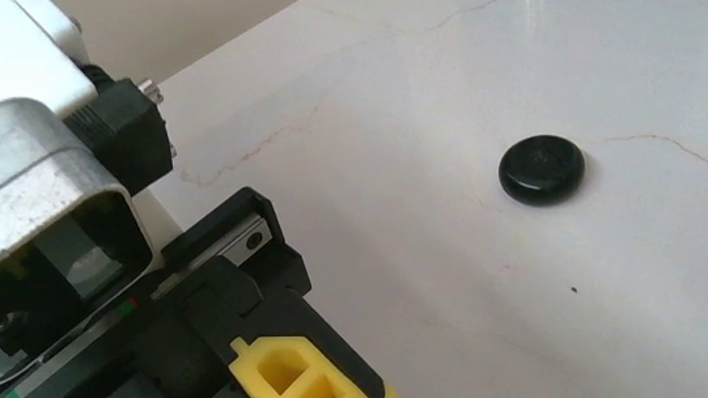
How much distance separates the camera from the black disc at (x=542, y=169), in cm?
30.2cm
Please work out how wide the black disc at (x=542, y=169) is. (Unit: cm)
4.8cm
